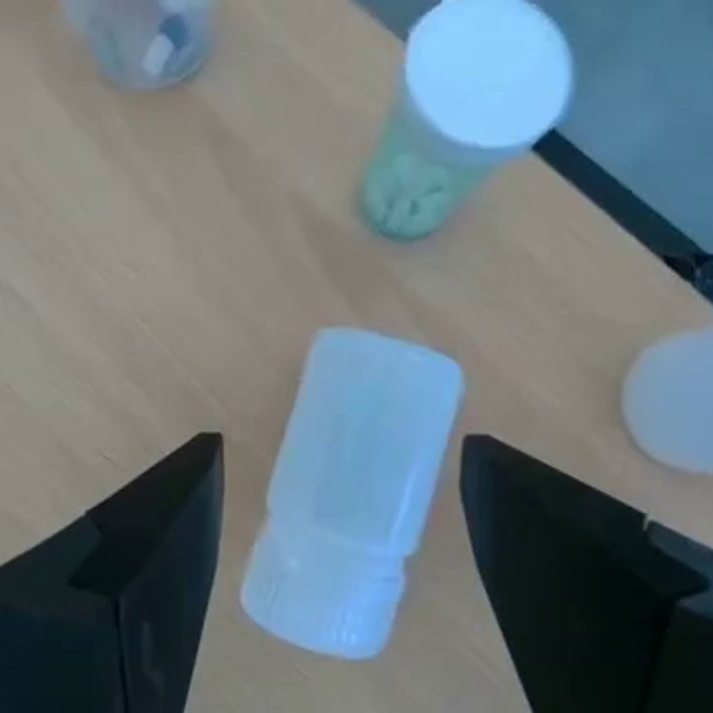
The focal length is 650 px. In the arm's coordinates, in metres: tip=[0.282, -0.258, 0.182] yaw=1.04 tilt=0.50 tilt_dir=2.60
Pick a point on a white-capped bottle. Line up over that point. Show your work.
White-capped bottle: at (347, 504)
Going straight down, the gripper lands at: (333, 461)
Error right in the image ≈ 0.003 m
Error up in the image ≈ -0.009 m
Image right, in the arm's axes = (cos(yaw), sin(yaw)) = (cos(1.04), sin(1.04)) = (0.506, 0.862)
Image up, in the arm's axes = (-sin(yaw), cos(yaw)) = (-0.862, 0.506)
Move = error right × image right + error up × image up = 0.003 × (0.506, 0.862) + (-0.009) × (-0.862, 0.506) = (0.009, -0.002) m
New position = tip + move = (0.282, -0.258) + (0.009, -0.002) = (0.291, -0.260) m
Length of the move = √(0.009² + (-0.002)²) = 0.009 m
Lined up before moving (within 0.02 m)? 0.009 < 0.02, so yes
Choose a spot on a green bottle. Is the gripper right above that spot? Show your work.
Green bottle: at (454, 109)
Going straight down, the gripper lands at: (333, 461)
Error right in the image ≈ 0.016 m
Error up in the image ≈ 0.055 m
Image right, in the arm's axes = (cos(yaw), sin(yaw)) = (cos(1.04), sin(1.04)) = (0.506, 0.862)
Image up, in the arm's axes = (-sin(yaw), cos(yaw)) = (-0.862, 0.506)
Move = error right × image right + error up × image up = 0.016 × (0.506, 0.862) + 0.055 × (-0.862, 0.506) = (-0.039, 0.042) m
New position = tip + move = (0.282, -0.258) + (-0.039, 0.042) = (0.243, -0.216) m
Length of the move = √((-0.039)² + 0.042²) = 0.057 m
Lined up (within 0.02 m)? 0.057 ≥ 0.02, so no
